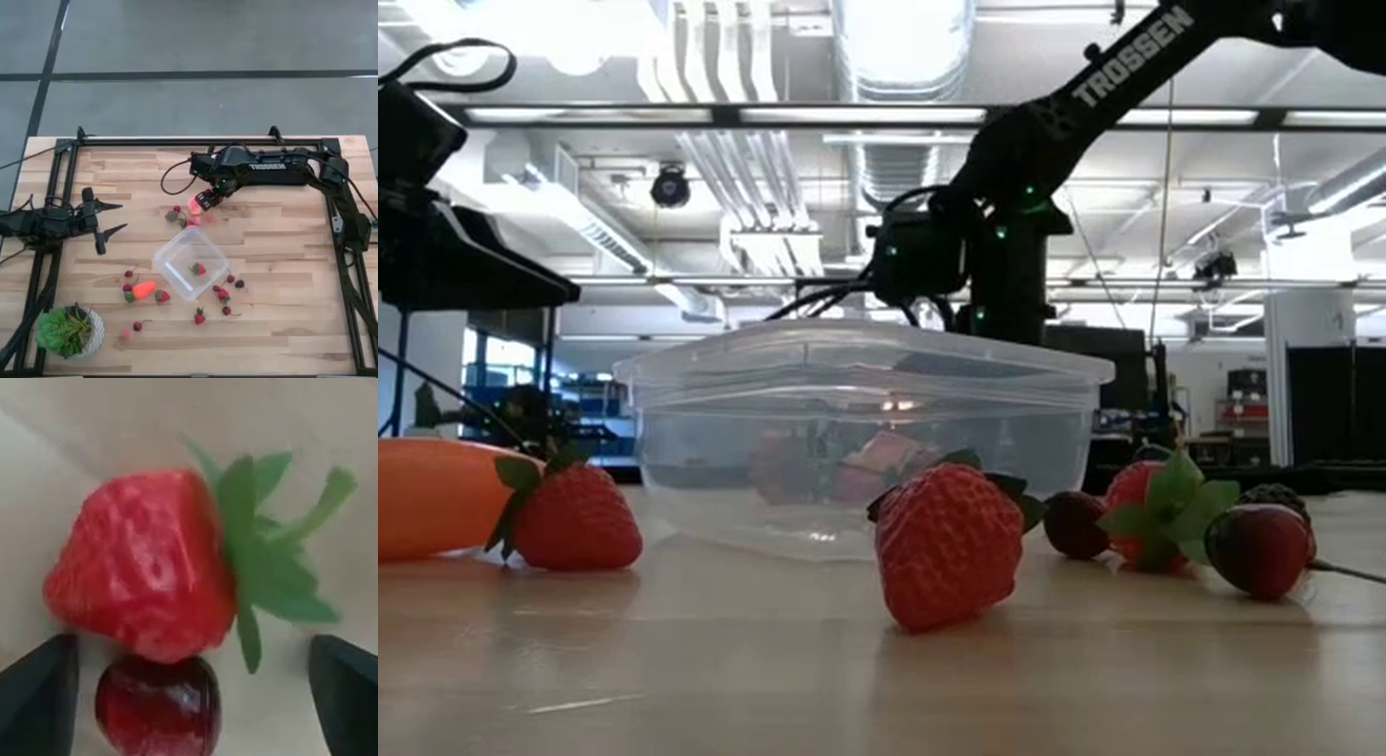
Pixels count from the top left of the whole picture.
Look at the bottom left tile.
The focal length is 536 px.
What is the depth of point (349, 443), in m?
0.103
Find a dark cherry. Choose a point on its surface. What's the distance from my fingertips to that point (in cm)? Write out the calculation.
Where the fingertips would meet: at (208, 660), depth: about 10.9 cm
Dark cherry: at (159, 709), depth: about 10.1 cm
Ahead = object depth - fingertip depth = 10.1 - 10.9 = -0.8 cm
Right of the fingertips: about -1.0 cm
Down from the fingertips: about 0.8 cm
Straight-line distance = sqrt(ahead^2 + right^2 + down^2) = sqrt((-0.8)^2 + (-1.0)^2 + 0.8^2) = 1.5 cm
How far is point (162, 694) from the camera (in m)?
0.101
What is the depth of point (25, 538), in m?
0.107
